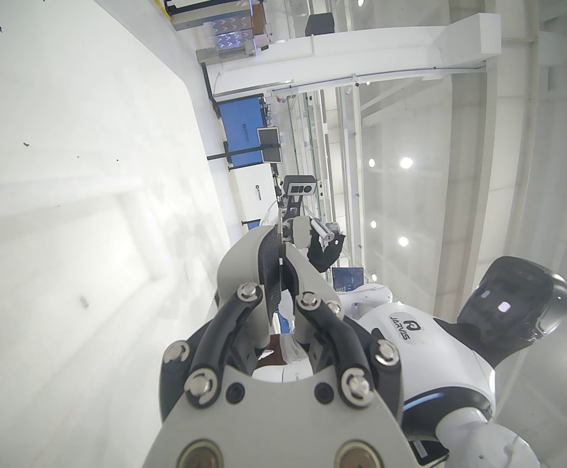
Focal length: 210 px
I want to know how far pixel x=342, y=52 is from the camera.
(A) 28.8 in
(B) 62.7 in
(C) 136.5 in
C
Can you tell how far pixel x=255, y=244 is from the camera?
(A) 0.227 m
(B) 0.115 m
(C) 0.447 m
B
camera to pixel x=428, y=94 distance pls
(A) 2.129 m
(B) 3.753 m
B
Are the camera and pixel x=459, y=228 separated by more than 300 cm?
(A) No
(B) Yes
B
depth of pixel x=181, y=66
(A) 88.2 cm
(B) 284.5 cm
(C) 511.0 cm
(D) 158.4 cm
B
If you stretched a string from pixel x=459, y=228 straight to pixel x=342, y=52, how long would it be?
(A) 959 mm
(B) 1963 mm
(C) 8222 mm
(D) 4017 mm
D
